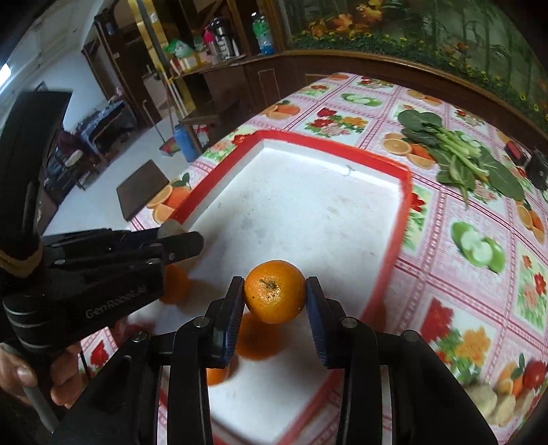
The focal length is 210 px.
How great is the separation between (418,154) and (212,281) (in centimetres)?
29.8

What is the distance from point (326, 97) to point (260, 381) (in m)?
0.45

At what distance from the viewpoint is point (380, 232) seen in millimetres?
176

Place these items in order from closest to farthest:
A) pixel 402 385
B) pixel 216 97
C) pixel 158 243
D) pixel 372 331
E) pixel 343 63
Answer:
pixel 402 385
pixel 372 331
pixel 158 243
pixel 343 63
pixel 216 97

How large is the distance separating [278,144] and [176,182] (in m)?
0.15

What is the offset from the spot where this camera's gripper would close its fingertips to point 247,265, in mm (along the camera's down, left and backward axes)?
(-3, 23, -56)

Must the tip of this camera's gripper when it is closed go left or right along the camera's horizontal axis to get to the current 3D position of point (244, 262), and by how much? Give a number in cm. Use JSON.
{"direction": "left", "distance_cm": 2.6}

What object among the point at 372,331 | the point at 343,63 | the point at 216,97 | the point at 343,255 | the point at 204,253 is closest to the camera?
the point at 372,331

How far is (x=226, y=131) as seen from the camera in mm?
1085

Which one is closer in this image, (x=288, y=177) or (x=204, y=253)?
(x=204, y=253)

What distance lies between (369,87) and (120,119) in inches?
148.82

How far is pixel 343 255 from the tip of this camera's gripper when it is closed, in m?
0.07

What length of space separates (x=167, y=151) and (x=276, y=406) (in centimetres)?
224.8

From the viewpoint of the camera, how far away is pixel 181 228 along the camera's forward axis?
14.9cm

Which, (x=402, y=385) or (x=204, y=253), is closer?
(x=402, y=385)

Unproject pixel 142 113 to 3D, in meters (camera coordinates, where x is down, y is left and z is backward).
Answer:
(-1.883, 2.112, -2.586)

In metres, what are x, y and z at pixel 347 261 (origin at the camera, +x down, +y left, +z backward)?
(0.028, -0.064, -0.169)

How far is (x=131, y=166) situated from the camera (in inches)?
80.26

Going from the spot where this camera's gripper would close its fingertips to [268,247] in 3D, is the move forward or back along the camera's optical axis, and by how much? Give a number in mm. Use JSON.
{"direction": "forward", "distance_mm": 62}

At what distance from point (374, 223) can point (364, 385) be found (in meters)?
0.16

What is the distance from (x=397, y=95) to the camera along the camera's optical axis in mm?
324

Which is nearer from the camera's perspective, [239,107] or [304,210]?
[304,210]

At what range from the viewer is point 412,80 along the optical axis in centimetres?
66.5

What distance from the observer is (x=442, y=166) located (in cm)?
19.9

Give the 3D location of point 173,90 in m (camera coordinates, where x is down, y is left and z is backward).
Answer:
(-1.260, 0.897, -1.464)

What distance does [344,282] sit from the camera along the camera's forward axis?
159 mm

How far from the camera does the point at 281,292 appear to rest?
10.0 centimetres
